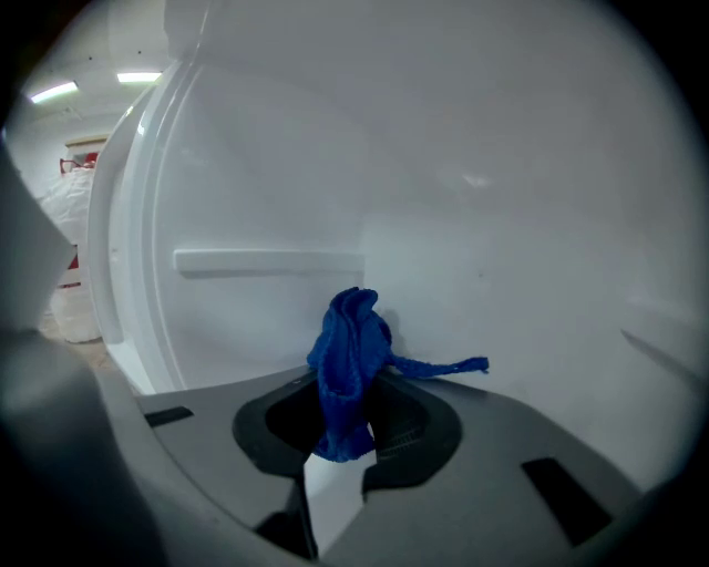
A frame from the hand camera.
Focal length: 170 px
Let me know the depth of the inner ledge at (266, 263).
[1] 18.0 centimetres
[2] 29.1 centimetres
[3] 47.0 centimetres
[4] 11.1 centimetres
[4]

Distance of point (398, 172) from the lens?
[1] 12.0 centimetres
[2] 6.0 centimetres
[1]

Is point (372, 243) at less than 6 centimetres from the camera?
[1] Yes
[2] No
[2]

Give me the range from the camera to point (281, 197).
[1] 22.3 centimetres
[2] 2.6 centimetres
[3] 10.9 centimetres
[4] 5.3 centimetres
[3]

